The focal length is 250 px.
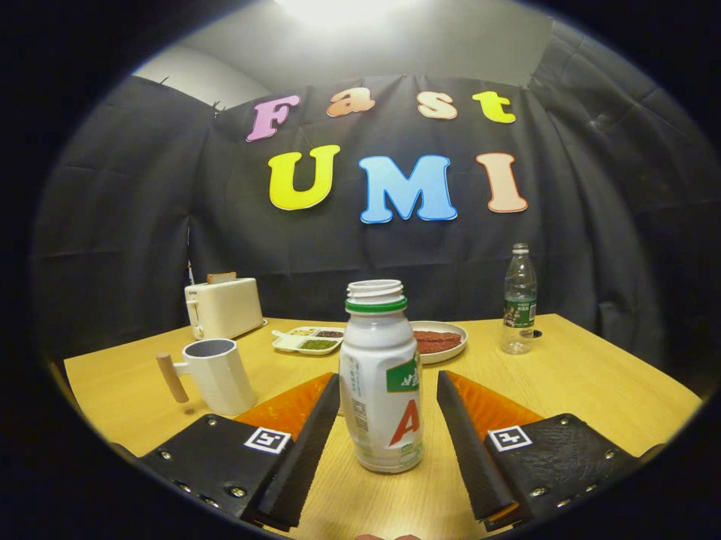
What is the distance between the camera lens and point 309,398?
0.111 m

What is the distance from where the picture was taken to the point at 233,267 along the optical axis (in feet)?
3.244

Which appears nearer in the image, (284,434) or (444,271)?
(284,434)

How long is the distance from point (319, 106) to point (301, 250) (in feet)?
2.624

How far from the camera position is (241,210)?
0.977 metres

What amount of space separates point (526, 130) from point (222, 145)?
1.479 meters

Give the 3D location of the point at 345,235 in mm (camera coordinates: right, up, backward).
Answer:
(-54, 139, -865)

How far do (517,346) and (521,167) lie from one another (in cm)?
78.0

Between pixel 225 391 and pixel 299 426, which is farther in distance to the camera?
pixel 225 391

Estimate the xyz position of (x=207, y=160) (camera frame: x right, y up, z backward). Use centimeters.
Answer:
(-87.5, 70.2, -104.2)

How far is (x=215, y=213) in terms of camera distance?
1.017m

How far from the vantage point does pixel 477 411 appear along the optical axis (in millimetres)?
86

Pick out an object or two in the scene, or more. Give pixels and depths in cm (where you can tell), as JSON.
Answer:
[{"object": "table", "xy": [580, 382], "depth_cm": 20.4}, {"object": "cup", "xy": [215, 373], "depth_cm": 22.1}, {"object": "bottle", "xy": [381, 375]}]

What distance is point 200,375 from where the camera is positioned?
0.715ft

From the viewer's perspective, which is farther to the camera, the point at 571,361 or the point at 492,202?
the point at 492,202

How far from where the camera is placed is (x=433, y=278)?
798mm

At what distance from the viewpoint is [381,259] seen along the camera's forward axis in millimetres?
837

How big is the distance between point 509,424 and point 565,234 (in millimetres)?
896
